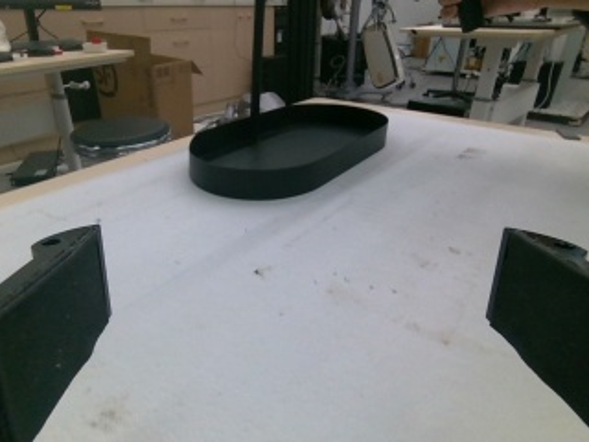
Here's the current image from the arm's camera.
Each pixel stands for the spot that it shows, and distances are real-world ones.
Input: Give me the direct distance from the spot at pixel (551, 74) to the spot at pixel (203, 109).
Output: The estimated distance from the spot at pixel (203, 109) to the spot at pixel (551, 74) is 2.732m.
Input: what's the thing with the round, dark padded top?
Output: a stool
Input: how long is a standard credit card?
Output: A standard credit card is about 85.6 mm long.
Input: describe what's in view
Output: A robot gripper's two dark fingers face a white-topped table holding an oval black tray, with a cluttered lab or workshop behind it.
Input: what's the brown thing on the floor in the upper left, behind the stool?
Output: a cardboard box
